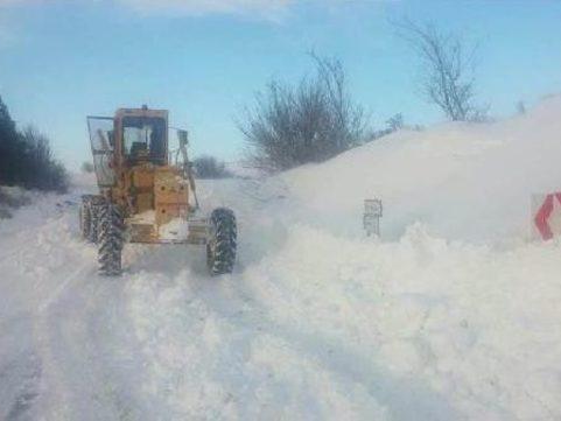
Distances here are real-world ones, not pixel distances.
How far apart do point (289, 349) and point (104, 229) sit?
233 inches

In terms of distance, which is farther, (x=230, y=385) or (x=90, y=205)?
(x=90, y=205)

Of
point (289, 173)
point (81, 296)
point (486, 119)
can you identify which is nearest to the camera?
point (81, 296)

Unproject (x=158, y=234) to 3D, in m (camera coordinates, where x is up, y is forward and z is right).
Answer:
(-0.42, 11.47, -2.12)

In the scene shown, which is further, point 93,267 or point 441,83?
point 441,83

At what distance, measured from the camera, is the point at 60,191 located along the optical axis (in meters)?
47.8

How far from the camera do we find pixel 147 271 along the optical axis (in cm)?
1146

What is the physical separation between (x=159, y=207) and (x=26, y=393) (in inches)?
242

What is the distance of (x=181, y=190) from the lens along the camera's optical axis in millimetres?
11892

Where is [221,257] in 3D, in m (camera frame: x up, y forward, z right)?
(-0.79, 11.11, -1.00)

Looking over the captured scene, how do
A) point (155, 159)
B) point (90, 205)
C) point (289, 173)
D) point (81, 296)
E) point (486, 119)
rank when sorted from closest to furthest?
point (81, 296)
point (155, 159)
point (90, 205)
point (486, 119)
point (289, 173)

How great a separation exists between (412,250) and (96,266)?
593 cm

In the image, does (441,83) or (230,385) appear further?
(441,83)

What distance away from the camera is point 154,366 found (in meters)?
6.08

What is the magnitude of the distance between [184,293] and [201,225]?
7.98 feet

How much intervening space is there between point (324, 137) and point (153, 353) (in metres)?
21.6

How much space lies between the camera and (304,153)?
90.2 feet

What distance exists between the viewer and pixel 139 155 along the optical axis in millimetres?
13329

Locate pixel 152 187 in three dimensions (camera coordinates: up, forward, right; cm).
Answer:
(45, 1289, -249)

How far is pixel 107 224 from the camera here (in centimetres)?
1130

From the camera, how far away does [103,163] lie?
1425cm

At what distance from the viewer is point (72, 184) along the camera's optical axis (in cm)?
6333

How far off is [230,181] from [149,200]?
14.5 m
